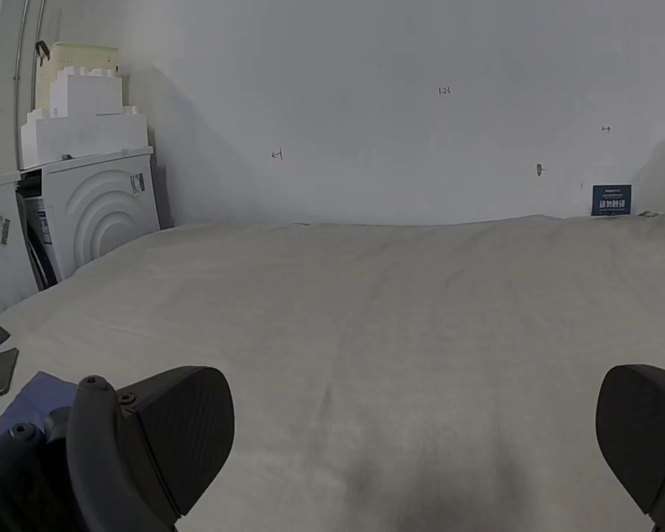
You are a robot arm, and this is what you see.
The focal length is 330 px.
* **depth reading for the point at (542,334):** 17.2 in
* **the point at (461,300) camera distance:** 22.7 in
* **direct distance the point at (655,129)–the point at (461,300):** 43.3 in
* **the point at (472,178) distance from lens:** 41.4 in
* **d(the point at (334,415), the point at (583,351)):** 13.9 in
* **closer: the point at (655,129) or the point at (583,351):** the point at (583,351)
* **sensor-to-point at (455,319) distance:** 20.6 in
